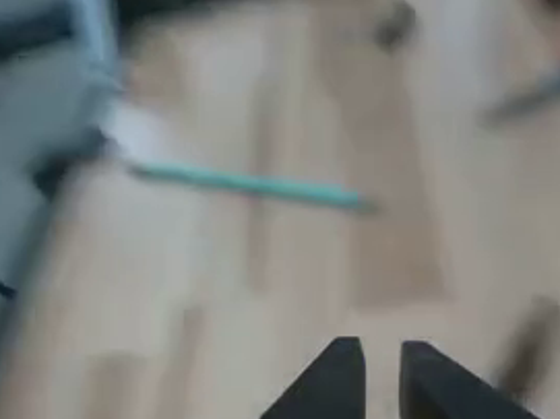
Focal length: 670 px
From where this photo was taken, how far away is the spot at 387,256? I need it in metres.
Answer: It's 0.324 metres away.
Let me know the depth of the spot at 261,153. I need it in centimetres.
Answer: It's 42.6 centimetres away.
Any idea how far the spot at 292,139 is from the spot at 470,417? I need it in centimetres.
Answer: It's about 36.0 centimetres.
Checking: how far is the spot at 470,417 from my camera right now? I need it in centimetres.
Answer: Its depth is about 7.4 centimetres.
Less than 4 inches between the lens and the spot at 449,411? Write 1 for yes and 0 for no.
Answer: 1
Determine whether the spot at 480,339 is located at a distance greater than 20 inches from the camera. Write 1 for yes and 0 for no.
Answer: 0
